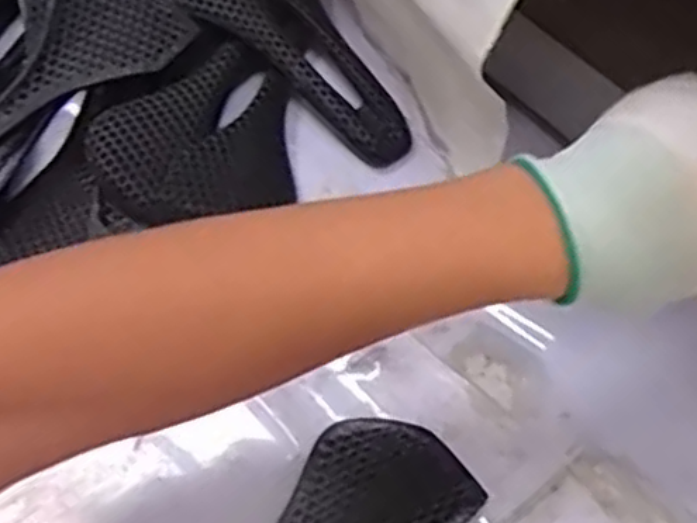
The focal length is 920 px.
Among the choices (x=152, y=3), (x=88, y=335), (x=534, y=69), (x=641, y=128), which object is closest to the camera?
(x=88, y=335)

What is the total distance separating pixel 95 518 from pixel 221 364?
0.183 m

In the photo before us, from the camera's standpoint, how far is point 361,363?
51.7cm

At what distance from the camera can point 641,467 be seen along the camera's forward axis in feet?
1.554

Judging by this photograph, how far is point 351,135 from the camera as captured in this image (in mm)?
576

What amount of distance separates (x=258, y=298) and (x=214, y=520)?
0.181 m

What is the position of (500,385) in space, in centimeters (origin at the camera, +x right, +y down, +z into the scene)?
(8.5, 6.9, 50.6)

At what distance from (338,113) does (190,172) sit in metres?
0.102

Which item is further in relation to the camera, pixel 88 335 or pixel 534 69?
pixel 534 69

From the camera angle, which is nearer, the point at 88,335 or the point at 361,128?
the point at 88,335

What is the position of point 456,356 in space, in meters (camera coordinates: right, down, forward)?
(0.062, 0.054, 0.517)

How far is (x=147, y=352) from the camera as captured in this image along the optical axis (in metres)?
0.343

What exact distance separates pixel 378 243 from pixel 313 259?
0.026 m

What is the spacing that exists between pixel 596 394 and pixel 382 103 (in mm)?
237

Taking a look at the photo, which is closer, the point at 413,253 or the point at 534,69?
the point at 413,253

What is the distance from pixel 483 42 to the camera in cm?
42.1

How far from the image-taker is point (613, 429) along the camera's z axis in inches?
19.07

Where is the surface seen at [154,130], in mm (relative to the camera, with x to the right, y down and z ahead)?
(-118, -80, 565)

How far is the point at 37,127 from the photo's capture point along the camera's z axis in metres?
0.585

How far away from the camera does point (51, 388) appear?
1.119ft

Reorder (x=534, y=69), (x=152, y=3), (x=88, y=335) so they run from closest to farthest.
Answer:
(x=88, y=335) < (x=534, y=69) < (x=152, y=3)

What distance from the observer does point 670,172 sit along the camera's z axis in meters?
0.364

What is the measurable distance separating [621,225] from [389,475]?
0.603 feet
